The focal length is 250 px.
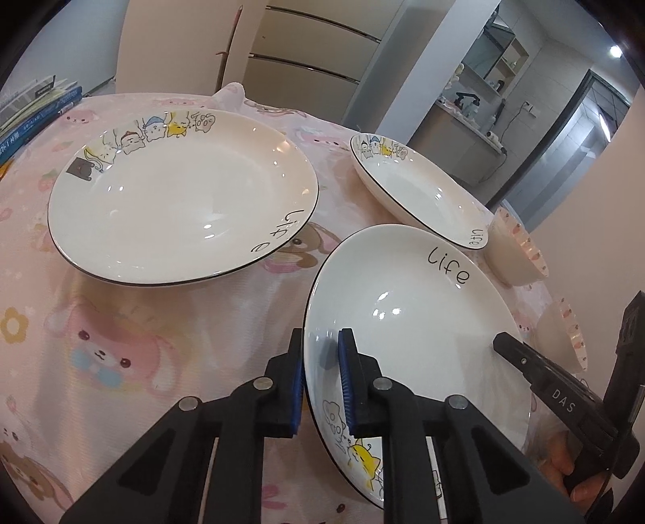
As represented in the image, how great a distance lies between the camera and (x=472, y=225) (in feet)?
0.920

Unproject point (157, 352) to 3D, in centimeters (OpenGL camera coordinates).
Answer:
(-8.2, -4.0, -9.9)

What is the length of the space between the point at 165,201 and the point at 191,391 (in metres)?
0.128

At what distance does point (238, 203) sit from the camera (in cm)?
16.7

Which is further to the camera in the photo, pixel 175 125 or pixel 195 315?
pixel 175 125

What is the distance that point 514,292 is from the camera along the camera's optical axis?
281mm

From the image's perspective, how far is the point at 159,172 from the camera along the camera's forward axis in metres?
0.156

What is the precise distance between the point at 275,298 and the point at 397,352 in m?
0.086

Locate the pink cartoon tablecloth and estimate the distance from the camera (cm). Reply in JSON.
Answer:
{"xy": [120, 322], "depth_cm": 9.7}

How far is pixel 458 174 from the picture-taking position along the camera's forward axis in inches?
62.19

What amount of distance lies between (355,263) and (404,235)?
0.052 m

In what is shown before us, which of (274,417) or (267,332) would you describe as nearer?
(274,417)

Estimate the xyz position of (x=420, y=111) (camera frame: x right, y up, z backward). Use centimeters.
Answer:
(56.4, 91.8, -112.1)

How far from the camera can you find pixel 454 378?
0.507 feet

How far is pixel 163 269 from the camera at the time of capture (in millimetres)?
112

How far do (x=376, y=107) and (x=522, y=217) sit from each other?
8.949ft

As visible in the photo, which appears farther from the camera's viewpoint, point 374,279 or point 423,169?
point 423,169

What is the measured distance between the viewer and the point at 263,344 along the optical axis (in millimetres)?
123
